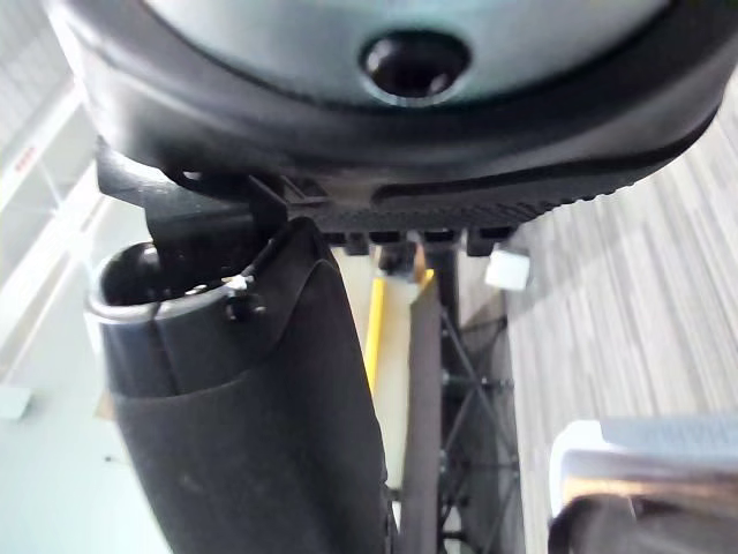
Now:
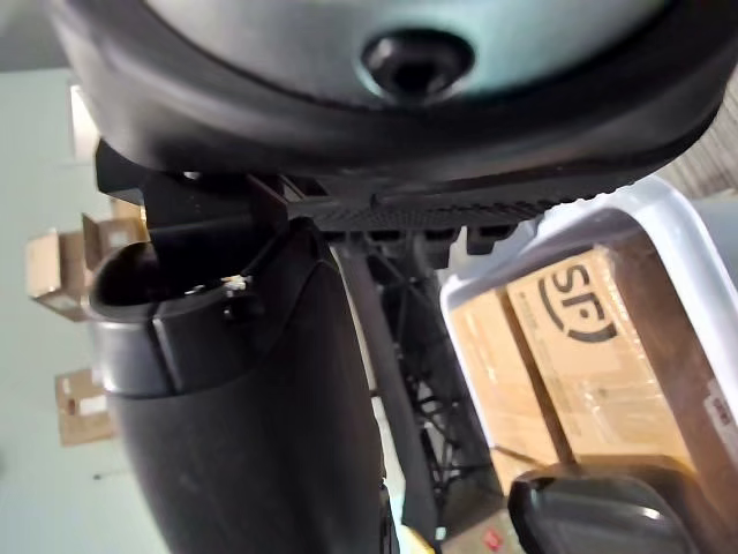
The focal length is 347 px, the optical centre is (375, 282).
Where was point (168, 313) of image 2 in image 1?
on the gripper
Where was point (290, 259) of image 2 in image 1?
on the gripper
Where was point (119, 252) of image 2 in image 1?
on the gripper
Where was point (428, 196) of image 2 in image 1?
on the gripper
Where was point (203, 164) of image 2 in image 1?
on the gripper
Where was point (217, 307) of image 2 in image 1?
on the gripper
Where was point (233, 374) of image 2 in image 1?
on the gripper
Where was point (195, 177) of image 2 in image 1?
on the gripper
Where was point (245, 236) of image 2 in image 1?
on the gripper
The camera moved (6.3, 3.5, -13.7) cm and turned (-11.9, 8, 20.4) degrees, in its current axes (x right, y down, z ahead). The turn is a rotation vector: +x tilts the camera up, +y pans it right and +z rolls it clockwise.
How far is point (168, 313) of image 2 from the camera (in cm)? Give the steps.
Same point in image 1: it moves with the camera, so can't triangulate
Estimated depth ≈ 4.6 cm
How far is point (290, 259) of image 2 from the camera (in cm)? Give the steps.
Same point in image 1: it moves with the camera, so can't triangulate
Estimated depth ≈ 6.1 cm
